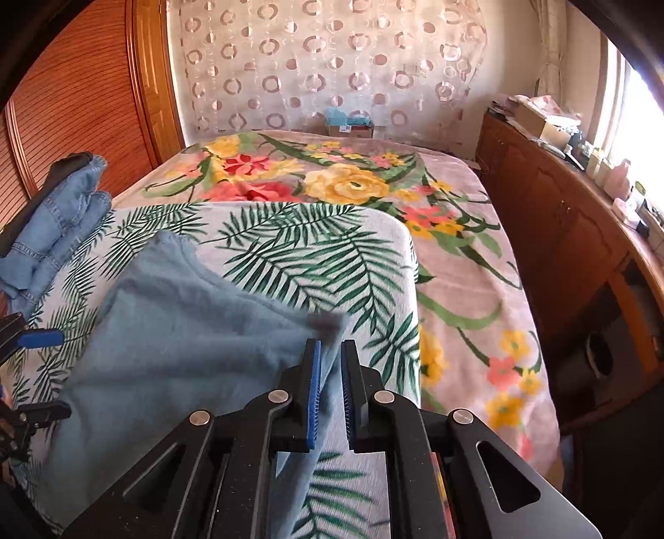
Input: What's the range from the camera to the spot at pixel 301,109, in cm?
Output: 156.0 centimeters.
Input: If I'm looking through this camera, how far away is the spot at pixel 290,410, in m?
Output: It's 0.073 meters away.
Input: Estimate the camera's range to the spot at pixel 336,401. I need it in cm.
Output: Somewhere near 14.5 centimeters.
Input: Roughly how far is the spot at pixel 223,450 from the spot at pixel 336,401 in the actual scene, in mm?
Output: About 96 millimeters, straight-line.
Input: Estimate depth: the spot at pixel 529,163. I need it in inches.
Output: It's roughly 36.9 inches from the lens.
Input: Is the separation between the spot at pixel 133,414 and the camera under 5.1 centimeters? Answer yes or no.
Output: No.
